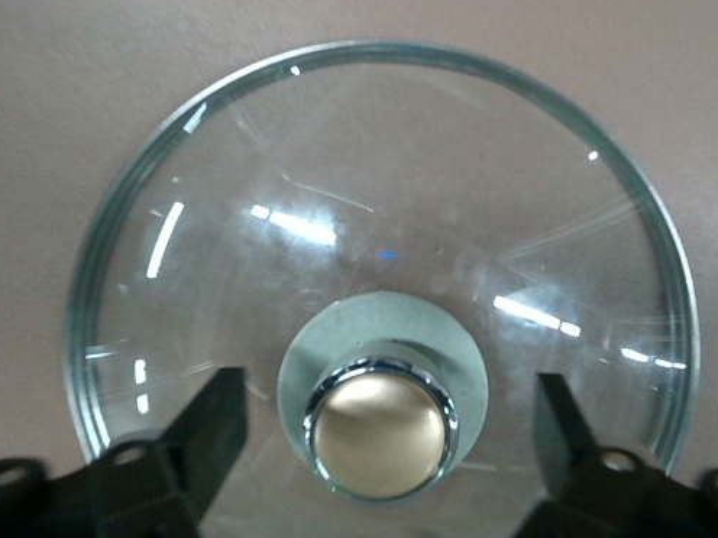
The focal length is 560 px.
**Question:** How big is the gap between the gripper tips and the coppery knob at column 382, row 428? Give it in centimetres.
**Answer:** 0.6 centimetres

